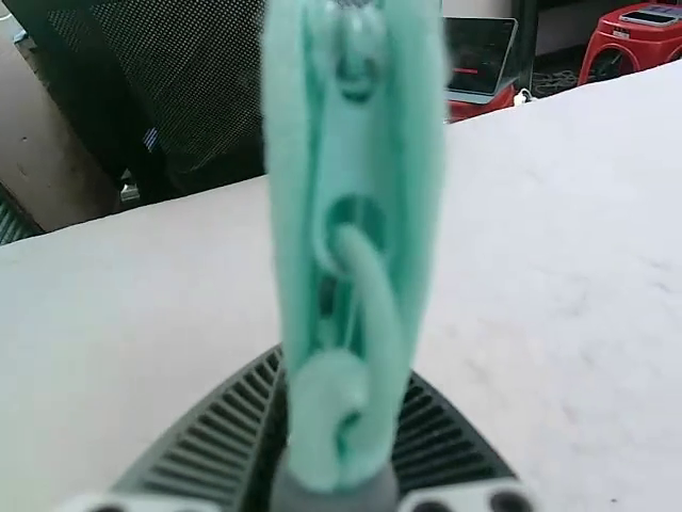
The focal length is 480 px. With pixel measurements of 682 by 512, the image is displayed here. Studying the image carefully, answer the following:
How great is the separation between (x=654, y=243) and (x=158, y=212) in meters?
0.378

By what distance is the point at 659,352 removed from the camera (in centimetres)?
24.8

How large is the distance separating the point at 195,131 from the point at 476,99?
0.900 meters

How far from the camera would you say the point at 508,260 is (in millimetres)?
314

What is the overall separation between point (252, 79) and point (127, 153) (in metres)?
0.219

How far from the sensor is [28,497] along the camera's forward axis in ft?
0.776

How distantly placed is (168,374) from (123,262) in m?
0.130

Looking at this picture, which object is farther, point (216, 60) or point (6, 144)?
point (6, 144)

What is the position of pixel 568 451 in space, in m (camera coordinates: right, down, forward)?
(0.101, 0.087, 0.216)

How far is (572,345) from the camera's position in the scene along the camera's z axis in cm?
25.9

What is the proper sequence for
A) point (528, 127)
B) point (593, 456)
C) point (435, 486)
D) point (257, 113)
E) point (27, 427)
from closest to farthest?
point (435, 486) → point (593, 456) → point (27, 427) → point (528, 127) → point (257, 113)

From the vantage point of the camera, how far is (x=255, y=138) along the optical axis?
606 mm

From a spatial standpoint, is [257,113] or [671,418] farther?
[257,113]

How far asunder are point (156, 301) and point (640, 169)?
372 mm

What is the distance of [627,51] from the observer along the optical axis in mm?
1690

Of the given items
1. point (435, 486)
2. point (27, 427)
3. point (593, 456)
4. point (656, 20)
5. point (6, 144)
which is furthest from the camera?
point (656, 20)

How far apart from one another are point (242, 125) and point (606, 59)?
1.695m

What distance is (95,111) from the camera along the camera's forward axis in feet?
1.924

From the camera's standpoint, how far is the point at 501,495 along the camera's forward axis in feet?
0.256

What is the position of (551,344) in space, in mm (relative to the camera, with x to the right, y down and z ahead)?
(113, 47, 261)

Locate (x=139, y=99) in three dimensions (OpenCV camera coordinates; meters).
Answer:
(-0.236, -0.183, 0.561)

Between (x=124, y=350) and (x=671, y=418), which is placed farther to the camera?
(x=124, y=350)

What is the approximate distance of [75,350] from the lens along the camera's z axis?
0.309 meters
